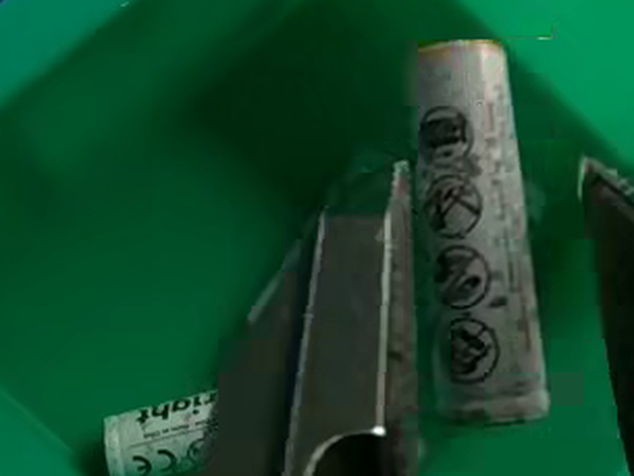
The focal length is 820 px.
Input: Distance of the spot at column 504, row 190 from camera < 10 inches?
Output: yes
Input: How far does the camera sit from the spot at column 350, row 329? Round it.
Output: Looks like 3 inches.
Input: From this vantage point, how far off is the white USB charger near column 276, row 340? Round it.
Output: I can't find the white USB charger in this picture.
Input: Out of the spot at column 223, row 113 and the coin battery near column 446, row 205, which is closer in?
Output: I don't see a coin battery.
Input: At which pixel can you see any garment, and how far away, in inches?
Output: I can't see the garment here.
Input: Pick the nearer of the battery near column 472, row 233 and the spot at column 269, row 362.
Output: The spot at column 269, row 362 is closest.
